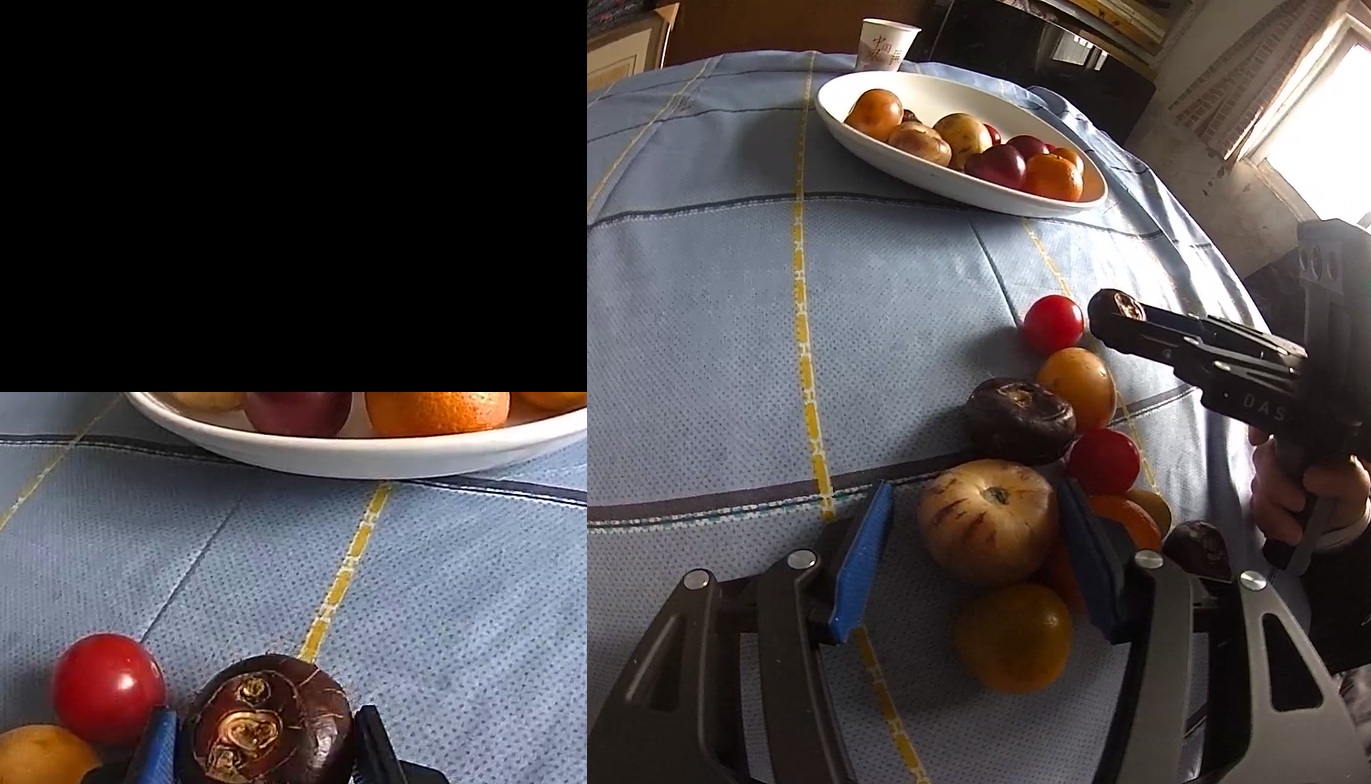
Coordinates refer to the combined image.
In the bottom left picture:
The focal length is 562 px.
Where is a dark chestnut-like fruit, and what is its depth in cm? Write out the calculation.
Location: (268, 757)
Edge pixels: (183, 731), (353, 758)
Apparent span = √((353 − 183)² + (758 − 731)²) = 172 px
Actual span ≈ 3.6 cm
Distance from the camera = focal length × actual span ÷ apparent span = 562 × 3.6 ÷ 172 = 11.8 cm
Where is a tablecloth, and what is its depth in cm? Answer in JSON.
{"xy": [581, 616], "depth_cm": 14.5}
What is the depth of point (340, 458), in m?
0.161
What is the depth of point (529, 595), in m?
0.154
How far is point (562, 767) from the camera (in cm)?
12.0
